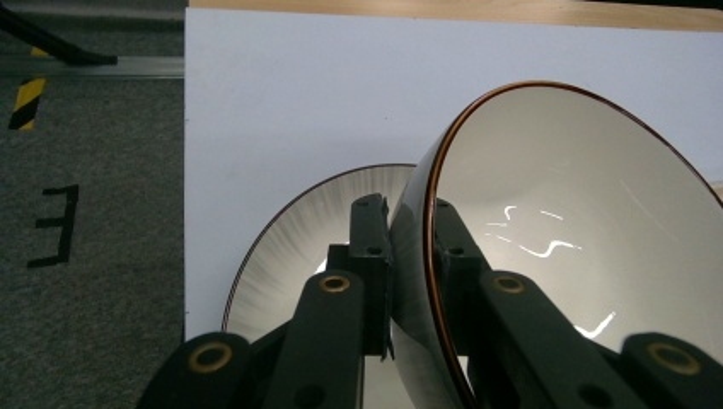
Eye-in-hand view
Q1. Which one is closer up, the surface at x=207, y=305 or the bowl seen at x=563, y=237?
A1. Pretty sure it's the bowl seen at x=563, y=237.

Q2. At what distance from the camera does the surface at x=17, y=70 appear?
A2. Its depth is about 111.7 cm.

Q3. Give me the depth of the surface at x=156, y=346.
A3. The camera is 81.1 cm from the surface at x=156, y=346.

